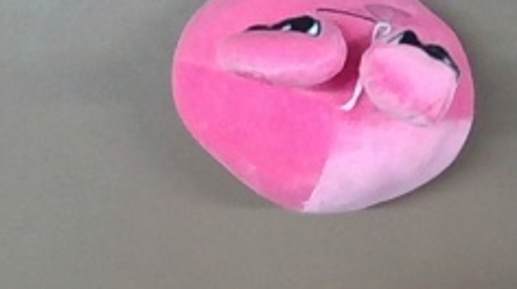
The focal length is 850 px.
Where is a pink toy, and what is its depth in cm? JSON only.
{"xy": [323, 84], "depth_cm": 43.7}
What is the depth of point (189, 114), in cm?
51.7
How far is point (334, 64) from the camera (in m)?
0.407
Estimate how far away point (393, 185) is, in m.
0.501
